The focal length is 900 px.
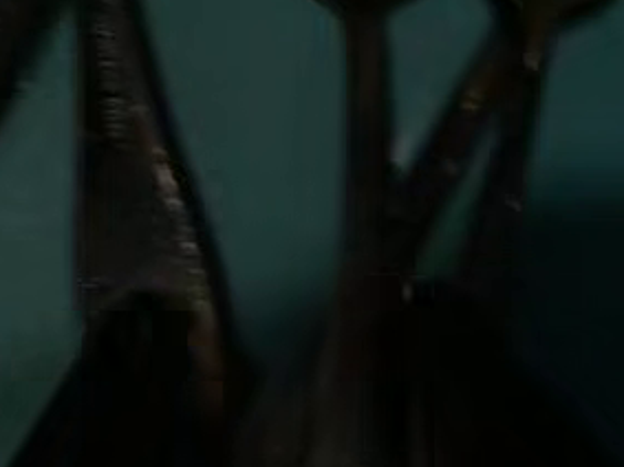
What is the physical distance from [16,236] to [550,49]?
86 mm

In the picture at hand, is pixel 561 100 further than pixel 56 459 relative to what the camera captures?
Yes

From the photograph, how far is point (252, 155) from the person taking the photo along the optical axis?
0.130 metres

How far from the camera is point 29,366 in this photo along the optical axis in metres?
0.120

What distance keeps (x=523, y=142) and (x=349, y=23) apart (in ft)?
0.105

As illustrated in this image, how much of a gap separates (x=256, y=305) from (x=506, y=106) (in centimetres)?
4.8

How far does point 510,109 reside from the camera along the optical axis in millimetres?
132

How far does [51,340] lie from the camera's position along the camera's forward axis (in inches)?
4.80

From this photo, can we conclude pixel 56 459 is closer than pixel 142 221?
Yes

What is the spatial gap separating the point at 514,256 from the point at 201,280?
44mm

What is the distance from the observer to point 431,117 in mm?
130

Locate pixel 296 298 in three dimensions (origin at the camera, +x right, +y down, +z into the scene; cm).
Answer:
(-0.2, 0.8, 11.4)

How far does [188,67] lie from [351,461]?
0.072 metres

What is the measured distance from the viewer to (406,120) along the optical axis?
0.425 ft

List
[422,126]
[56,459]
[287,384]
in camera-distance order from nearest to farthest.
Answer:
[56,459] → [287,384] → [422,126]

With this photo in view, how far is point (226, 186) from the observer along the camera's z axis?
0.125 metres

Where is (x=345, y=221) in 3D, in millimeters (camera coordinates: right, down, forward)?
(4, -2, 121)

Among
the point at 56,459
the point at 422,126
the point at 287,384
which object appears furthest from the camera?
the point at 422,126

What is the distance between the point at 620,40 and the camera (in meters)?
0.149

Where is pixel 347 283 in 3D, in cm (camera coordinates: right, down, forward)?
(0.4, 0.6, 11.4)

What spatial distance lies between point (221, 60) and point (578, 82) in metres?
0.056

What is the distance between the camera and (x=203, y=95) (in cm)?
13.6
